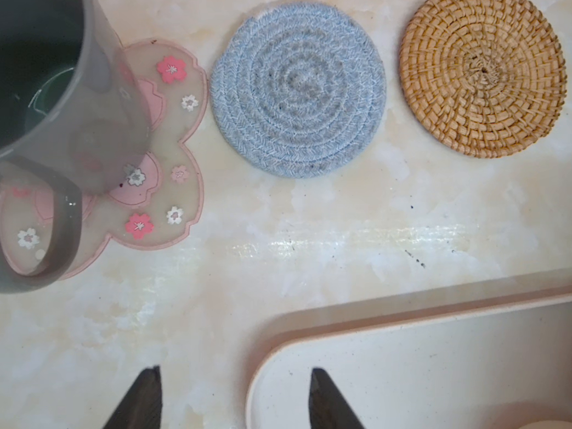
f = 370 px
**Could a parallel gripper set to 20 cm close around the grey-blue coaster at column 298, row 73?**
Yes.

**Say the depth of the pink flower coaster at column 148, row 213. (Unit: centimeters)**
21.8

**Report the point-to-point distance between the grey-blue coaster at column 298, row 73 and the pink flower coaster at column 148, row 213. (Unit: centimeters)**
12.0

